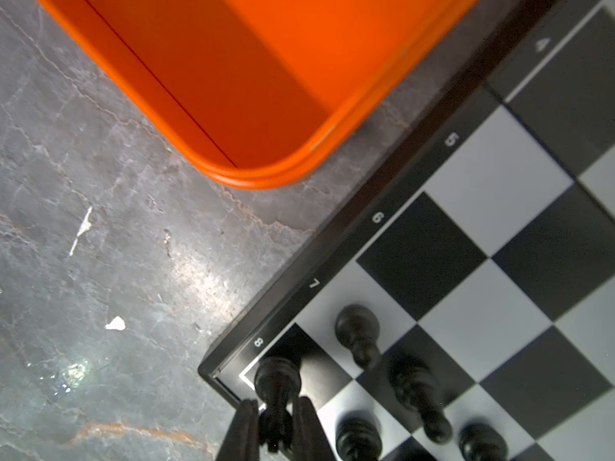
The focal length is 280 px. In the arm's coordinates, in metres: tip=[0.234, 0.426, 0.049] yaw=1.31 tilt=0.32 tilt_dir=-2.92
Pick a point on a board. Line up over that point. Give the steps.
Board: pixel (533, 244)
Spot straight below the gripper: (270, 411)
Gap right in the image ≈ 0.085 m
Gap up in the image ≈ 0.052 m
Image right, in the arm's axes = (cos(yaw), sin(yaw)) = (cos(1.31), sin(1.31)) = (0.258, 0.966)
Image up, in the arm's axes = (-sin(yaw), cos(yaw)) = (-0.966, 0.258)
Move = gap right × image right + gap up × image up = 0.085 × (0.258, 0.966) + 0.052 × (-0.966, 0.258) = (-0.028, 0.096) m
Target = tip + move = (0.234, 0.426) + (-0.028, 0.096) = (0.206, 0.522) m
Length of the move = √((-0.028)² + 0.096²) = 0.100 m
Lined up before moving (within 0.02 m)? 0.100 ≥ 0.02, so no
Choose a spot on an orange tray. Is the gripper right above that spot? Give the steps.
Orange tray: pixel (272, 87)
Spot straight below the gripper: (270, 411)
Gap right in the image ≈ -0.004 m
Gap up in the image ≈ 0.103 m
Image right, in the arm's axes = (cos(yaw), sin(yaw)) = (cos(1.31), sin(1.31)) = (0.258, 0.966)
Image up, in the arm's axes = (-sin(yaw), cos(yaw)) = (-0.966, 0.258)
Move = gap right × image right + gap up × image up = -0.004 × (0.258, 0.966) + 0.103 × (-0.966, 0.258) = (-0.101, 0.023) m
Target = tip + move = (0.234, 0.426) + (-0.101, 0.023) = (0.133, 0.449) m
Length of the move = √((-0.101)² + 0.023²) = 0.104 m
Lined up (within 0.02 m)? 0.104 ≥ 0.02, so no
